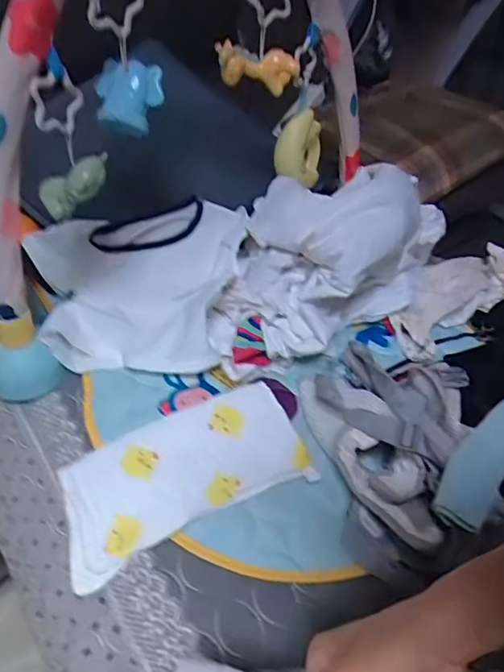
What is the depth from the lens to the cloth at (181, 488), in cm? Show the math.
Opposite edges: (68, 534), (290, 420)
Physical size across the line of sight ≈ 27.0 cm
Apparent size = √((290 - 68)² + (534 - 420)²) = 250 px
Focal length ≈ 520 px
Depth = focal length × physical size / apparent size = 520 × 27.0 / 250 = 56.2 cm
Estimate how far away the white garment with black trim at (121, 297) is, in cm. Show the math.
Opposite edges: (22, 246), (240, 246)
Physical size across the line of sight ≈ 29.5 cm
Apparent size = 240 - 22 = 218 px
Depth = focal length × physical size / apparent size = 520 × 29.5 / 218 = 70.4 cm
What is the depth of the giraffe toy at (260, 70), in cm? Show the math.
Opposite edges: (215, 50), (300, 68)
Physical size across the line of sight ≈ 10.6 cm
Apparent size = √((300 - 215)² + (68 - 50)²) = 87 px
Depth = focal length × physical size / apparent size = 520 × 10.6 / 87 = 63.4 cm
